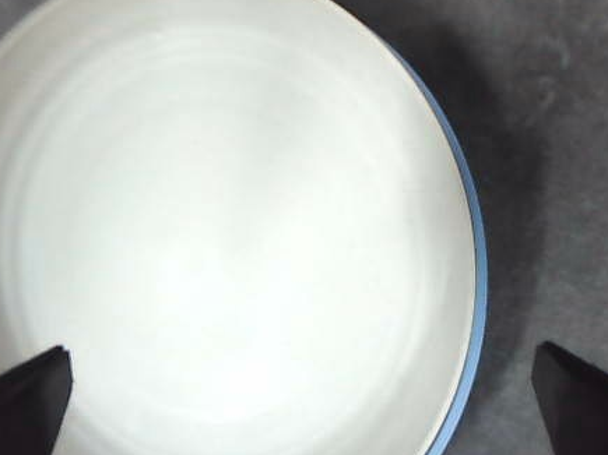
depth from camera for the white plate at (207, 257)
Give it in centimeters. Leave out the unit. -> 23.7
Depth-wise, which is further back, pixel (587, 413) or pixel (380, 34)? -> pixel (380, 34)
Which is at less depth: pixel (365, 17) or pixel (39, 0)? -> pixel (365, 17)
Please report the distance between the lens and pixel (274, 88). Give it in centimeters. Leave out the unit. -> 22.5
i need the depth for pixel (438, 291)
Give it in centimeters. Leave out the unit. -> 19.7
What is the distance between the camera and pixel (520, 122) in centimeters? Leave out the unit. -> 19.9
Work out how far the white plate at (207, 257) is from pixel (587, 413). Give it in centimeters. Leave out the unit. -> 15.9
